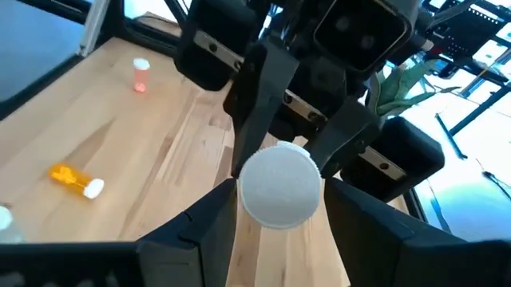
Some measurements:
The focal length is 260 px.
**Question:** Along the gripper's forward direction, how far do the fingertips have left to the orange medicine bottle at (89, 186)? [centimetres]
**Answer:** About 19.4 cm

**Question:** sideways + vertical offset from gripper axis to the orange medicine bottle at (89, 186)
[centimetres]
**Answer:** Left by 23.1 cm, then down by 11.2 cm

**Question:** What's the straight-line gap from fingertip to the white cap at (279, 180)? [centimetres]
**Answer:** About 2.1 cm

